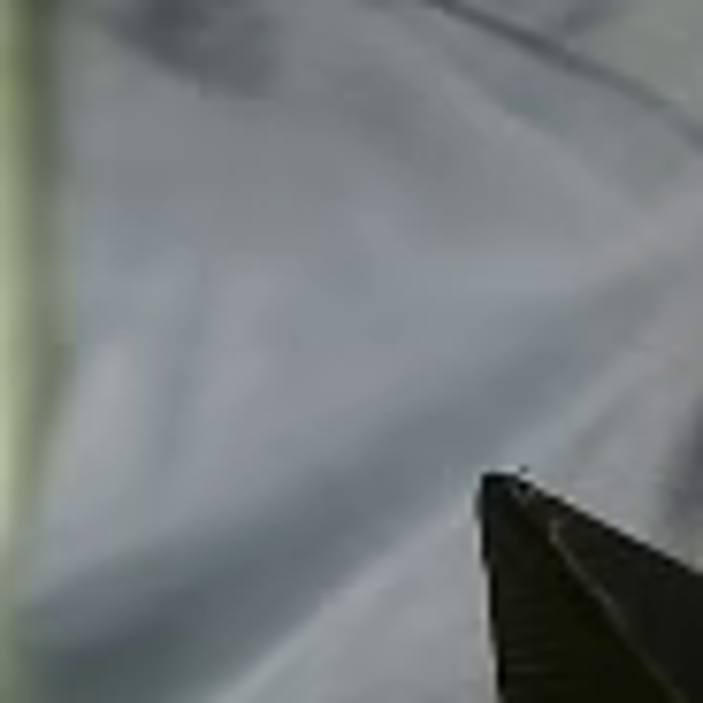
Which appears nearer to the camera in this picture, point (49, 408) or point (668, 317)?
point (49, 408)

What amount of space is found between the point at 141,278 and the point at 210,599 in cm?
7.5

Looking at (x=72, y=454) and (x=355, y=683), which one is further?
(x=355, y=683)

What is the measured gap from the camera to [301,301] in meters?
0.250

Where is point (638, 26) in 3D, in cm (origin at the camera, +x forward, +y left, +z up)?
(26.2, -4.0, 4.6)

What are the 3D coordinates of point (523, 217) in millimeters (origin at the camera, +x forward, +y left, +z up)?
(275, -25, 20)

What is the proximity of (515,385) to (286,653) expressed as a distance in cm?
5.9

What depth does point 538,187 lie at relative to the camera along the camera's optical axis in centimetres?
27.3

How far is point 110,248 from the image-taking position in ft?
0.715

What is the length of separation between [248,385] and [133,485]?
2.1cm

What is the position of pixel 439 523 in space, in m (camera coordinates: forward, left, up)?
(0.317, -0.015, -0.029)

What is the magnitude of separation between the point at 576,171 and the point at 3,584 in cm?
10.4

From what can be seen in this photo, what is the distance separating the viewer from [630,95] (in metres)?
0.273

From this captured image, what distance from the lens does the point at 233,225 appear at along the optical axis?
0.231 m

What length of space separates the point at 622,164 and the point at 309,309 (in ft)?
0.200

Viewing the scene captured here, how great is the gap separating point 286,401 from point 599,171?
60 mm

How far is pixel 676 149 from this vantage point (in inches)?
11.46

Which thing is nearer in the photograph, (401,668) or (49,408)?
(49,408)

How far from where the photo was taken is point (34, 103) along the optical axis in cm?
19.5

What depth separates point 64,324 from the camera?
221mm

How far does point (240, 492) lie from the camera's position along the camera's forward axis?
0.270 m
